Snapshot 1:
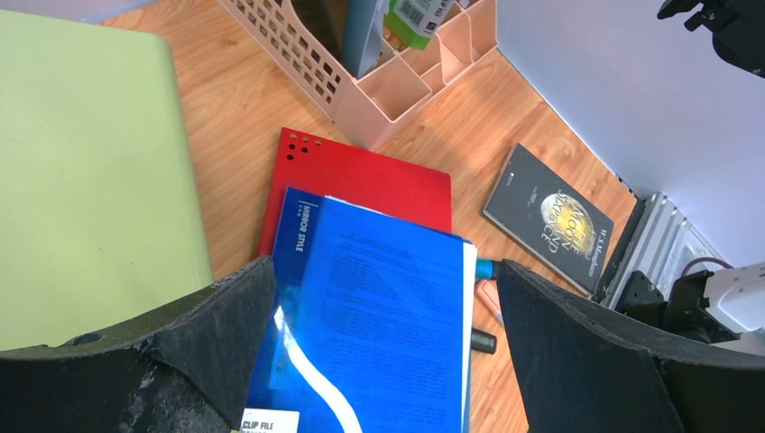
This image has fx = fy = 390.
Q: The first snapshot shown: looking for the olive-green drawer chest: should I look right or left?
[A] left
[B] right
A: A
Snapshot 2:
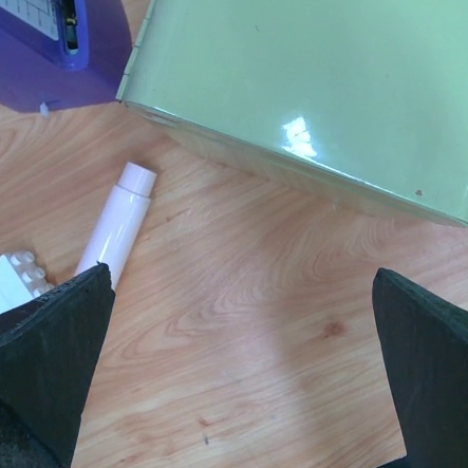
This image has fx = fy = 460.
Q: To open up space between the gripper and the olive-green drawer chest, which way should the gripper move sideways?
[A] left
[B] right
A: A
